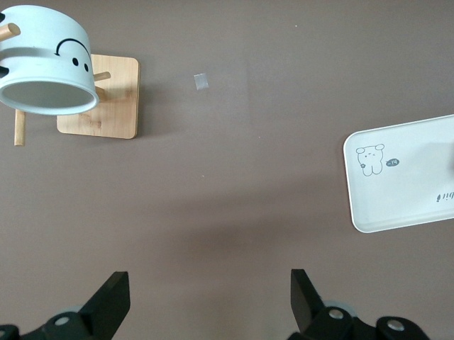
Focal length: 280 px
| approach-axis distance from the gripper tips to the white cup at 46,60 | 5 inches |
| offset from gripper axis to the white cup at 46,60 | left 7 inches / up 6 inches |
